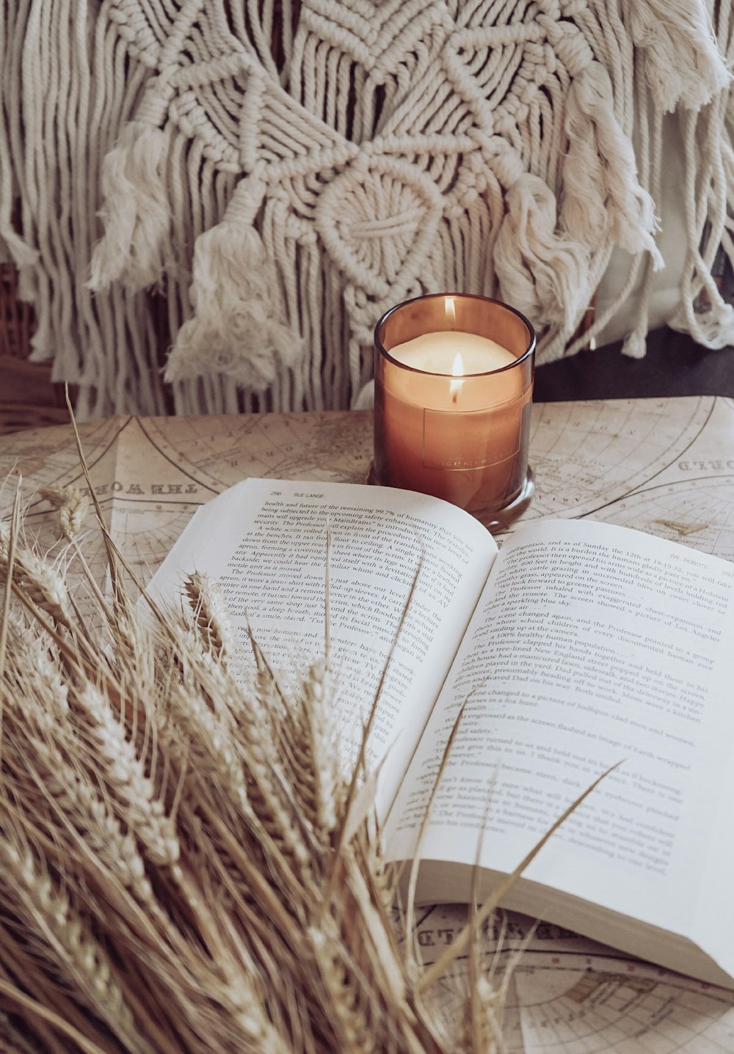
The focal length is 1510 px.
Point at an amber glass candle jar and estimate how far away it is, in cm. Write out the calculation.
Position in the image: (454, 403)
Edge pixels: (440, 293), (473, 513)
Size in the image = √((473 - 440)² + (513 - 293)²) = 222 px
Actual size ≈ 11.3 cm
Distance = focal length × actual size / size in the image = 1510 × 11.3 / 222 = 76.9 cm
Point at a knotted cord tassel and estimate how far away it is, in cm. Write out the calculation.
Position in the image: (234, 303)
Edge pixels: (232, 378), (245, 178)
Size in the image = √((245 - 232)² + (378 - 178)²) = 200 px
Actual size ≈ 11.5 cm
Distance = focal length × actual size / size in the image = 1510 × 11.5 / 200 = 86.8 cm
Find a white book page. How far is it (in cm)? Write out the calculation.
Position in the image: (361, 593)
Edge pixels: (205, 505), (449, 660)
Size in the image = √((449 - 205)² + (660 - 505)²) = 289 px
Actual size ≈ 13.9 cm
Distance = focal length × actual size / size in the image = 1510 × 13.9 / 289 = 72.6 cm
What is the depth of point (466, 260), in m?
0.880
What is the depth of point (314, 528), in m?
0.757
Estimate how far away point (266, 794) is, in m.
0.554
